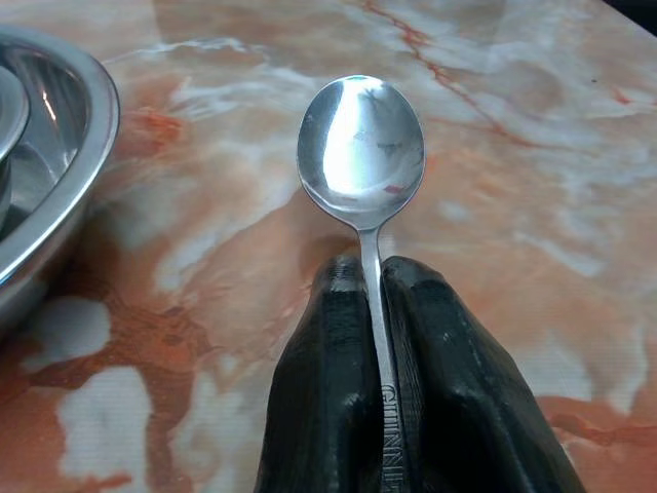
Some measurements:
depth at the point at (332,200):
13 centimeters
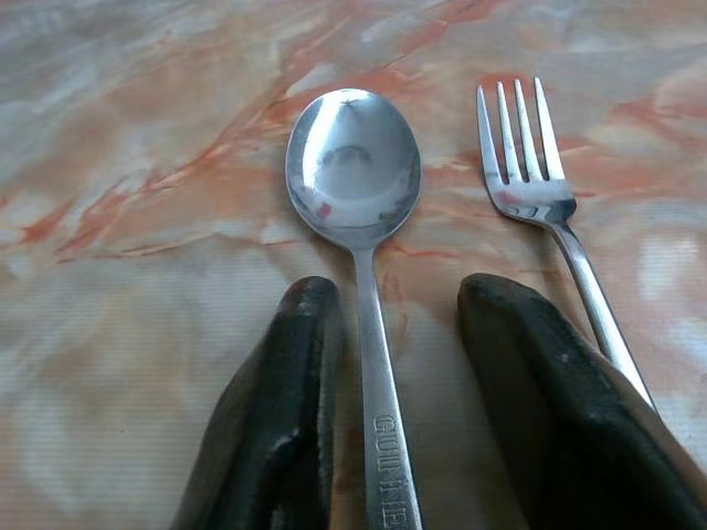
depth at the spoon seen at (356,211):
13 centimeters
